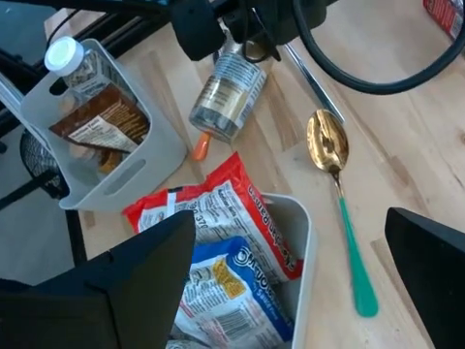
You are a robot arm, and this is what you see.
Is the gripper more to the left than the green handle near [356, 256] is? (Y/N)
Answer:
Y
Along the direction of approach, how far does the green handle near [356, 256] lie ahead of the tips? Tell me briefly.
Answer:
About 157 mm along the axis.
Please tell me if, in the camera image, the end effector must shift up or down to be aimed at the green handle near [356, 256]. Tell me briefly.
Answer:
It has to go down to point at the green handle near [356, 256].
